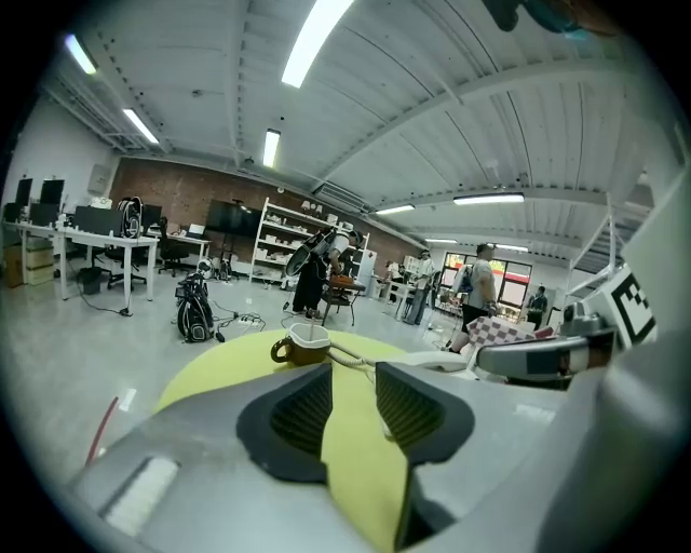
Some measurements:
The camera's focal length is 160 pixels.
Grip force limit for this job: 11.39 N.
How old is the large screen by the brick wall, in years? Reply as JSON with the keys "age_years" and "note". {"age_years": null, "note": "The photo can't show how old the screen is."}
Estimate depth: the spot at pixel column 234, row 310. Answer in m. 1.84 metres.
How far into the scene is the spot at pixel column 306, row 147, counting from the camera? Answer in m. 2.32 metres.
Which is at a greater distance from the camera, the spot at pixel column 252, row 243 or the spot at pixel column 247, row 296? The spot at pixel column 252, row 243.
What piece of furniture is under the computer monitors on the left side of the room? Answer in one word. Desk
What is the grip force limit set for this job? 11.39 N
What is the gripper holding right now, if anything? Nothing, it's empty.
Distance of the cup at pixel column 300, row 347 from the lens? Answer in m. 0.28 metres.
